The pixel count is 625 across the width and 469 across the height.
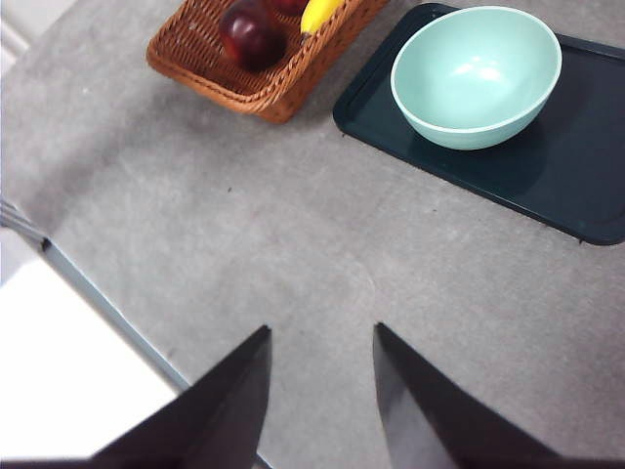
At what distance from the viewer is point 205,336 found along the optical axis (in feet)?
1.221

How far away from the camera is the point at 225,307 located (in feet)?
1.238

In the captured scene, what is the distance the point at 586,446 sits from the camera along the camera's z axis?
0.856ft

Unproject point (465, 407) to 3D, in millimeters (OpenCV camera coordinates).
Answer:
(26, 31, 79)

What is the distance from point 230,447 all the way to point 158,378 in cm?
31.9

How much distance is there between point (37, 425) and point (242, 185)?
280 millimetres

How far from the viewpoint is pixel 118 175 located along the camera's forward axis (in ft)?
1.615

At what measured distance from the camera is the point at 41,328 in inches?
17.05

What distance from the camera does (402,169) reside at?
38.2cm

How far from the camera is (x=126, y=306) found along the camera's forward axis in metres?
0.412

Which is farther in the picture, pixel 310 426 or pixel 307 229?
pixel 307 229

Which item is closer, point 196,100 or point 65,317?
point 65,317

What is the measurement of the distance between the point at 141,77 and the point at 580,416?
56.8 cm

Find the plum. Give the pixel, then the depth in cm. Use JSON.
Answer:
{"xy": [250, 32], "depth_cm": 43.7}

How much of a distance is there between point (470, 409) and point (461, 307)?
25.2cm

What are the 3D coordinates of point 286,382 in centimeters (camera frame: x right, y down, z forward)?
(-2.5, 11.3, 33.4)

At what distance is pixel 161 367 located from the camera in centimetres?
37.6

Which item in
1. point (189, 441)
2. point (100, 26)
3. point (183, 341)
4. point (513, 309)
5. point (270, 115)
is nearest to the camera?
point (189, 441)
